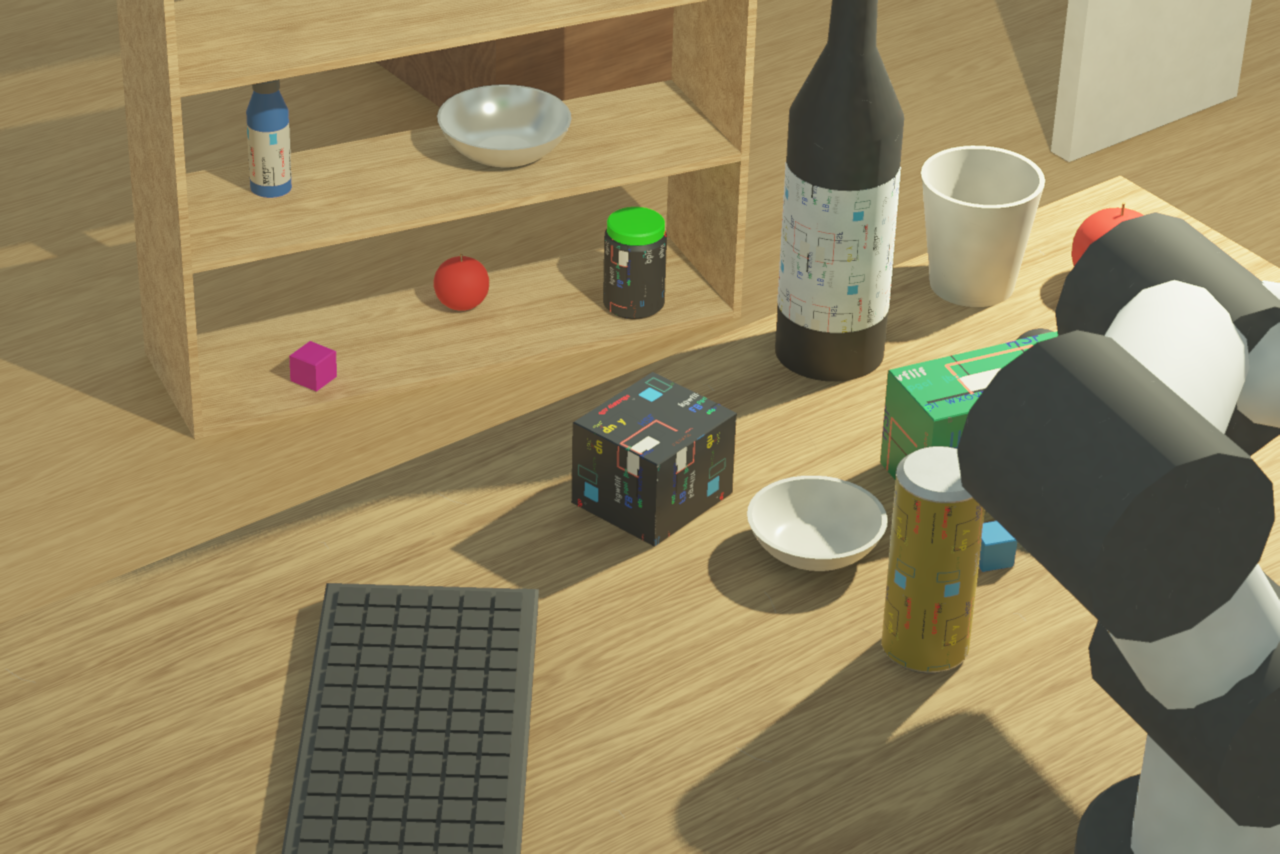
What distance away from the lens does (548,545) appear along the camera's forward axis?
191.9cm

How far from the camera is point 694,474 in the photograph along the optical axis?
6.306 feet

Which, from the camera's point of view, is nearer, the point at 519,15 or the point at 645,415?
the point at 645,415

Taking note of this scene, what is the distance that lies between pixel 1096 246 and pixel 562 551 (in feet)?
1.285

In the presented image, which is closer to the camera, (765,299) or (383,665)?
(383,665)

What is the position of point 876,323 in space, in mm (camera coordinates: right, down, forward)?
(160, -70, 2068)

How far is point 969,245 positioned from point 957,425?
0.240 metres

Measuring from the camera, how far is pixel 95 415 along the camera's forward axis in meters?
3.385

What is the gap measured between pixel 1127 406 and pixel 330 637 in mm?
585

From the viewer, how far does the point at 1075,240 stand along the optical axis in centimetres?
216.5

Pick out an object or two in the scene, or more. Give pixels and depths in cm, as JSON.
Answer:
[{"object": "can", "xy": [931, 564], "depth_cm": 177.2}, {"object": "block", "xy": [996, 548], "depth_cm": 189.9}]

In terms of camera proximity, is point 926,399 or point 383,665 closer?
point 383,665

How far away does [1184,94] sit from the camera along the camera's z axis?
3985 millimetres

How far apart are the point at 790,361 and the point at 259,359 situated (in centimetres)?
148.3

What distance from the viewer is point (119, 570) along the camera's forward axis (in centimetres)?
315.5

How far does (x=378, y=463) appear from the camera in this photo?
3323 mm

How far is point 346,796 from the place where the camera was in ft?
5.572

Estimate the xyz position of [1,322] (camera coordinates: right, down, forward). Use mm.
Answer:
(-741, -121, 3536)
